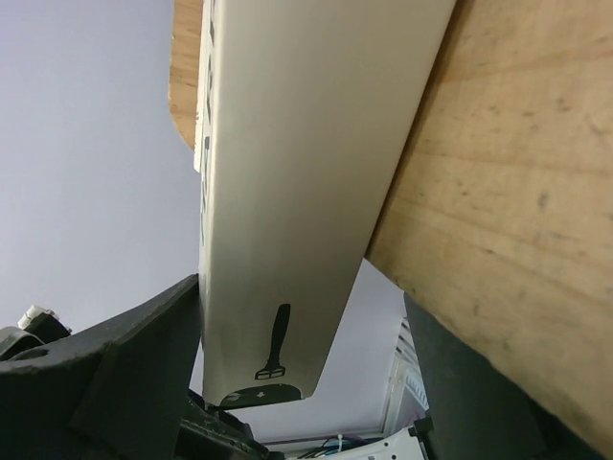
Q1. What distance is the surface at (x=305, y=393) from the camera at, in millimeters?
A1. I'd say 156mm.

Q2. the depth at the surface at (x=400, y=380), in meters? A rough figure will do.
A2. Close to 0.82m.

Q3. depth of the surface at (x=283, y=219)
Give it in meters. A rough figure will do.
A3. About 0.10m from the camera.

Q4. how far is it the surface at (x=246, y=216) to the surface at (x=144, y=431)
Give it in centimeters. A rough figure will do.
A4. 6cm or so.

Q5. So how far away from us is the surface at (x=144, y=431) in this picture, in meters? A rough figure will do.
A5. Roughly 0.09m.

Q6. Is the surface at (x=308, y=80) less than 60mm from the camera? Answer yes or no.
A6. no

